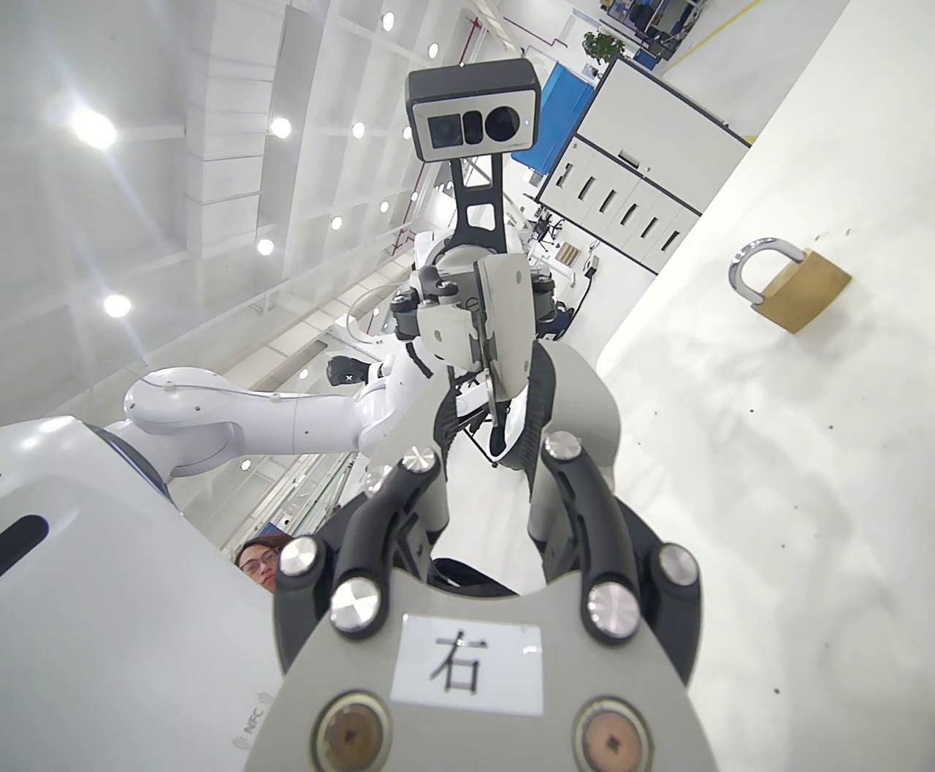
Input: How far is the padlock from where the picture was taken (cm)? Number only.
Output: 20
